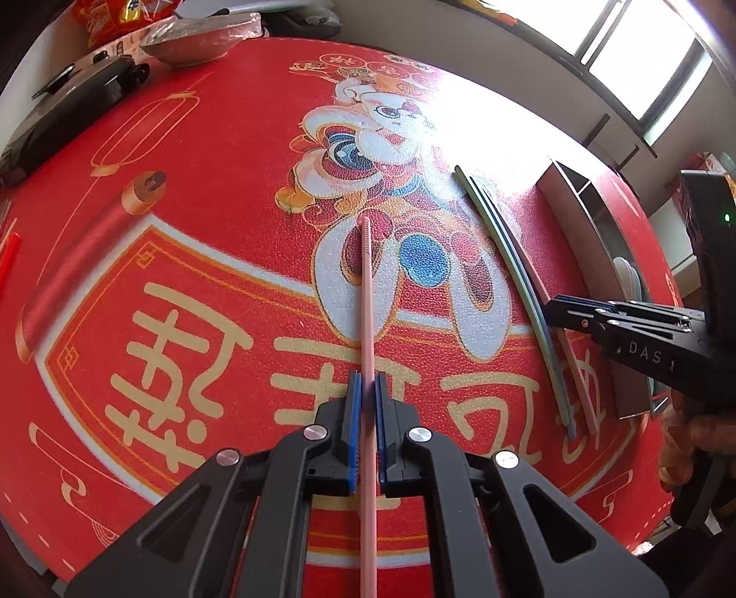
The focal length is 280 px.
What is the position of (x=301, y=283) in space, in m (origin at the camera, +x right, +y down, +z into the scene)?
(-0.033, -0.012, 0.146)

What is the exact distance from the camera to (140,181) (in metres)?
0.149

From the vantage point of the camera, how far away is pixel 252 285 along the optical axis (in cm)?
13.9

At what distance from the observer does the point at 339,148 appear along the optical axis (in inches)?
7.94

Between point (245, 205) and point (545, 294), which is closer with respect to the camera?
point (245, 205)

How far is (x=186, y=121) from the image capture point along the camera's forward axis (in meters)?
0.186

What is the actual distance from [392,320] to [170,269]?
0.417ft

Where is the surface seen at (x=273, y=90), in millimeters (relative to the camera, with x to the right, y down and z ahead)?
(-101, -236, 231)

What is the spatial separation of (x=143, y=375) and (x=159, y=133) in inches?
8.78

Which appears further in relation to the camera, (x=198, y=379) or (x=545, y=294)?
(x=545, y=294)

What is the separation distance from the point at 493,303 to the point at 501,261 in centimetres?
3.9

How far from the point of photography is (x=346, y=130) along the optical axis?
216 mm

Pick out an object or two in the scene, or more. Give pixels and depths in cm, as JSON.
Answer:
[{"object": "pink chopstick", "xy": [367, 294], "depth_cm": 14.8}, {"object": "red table", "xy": [184, 229], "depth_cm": 14.2}]

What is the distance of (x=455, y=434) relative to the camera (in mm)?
130

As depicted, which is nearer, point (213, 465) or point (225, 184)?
point (213, 465)

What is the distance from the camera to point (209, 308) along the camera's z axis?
12.8 centimetres

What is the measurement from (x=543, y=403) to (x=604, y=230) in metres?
0.251

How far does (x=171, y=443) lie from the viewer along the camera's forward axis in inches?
3.80
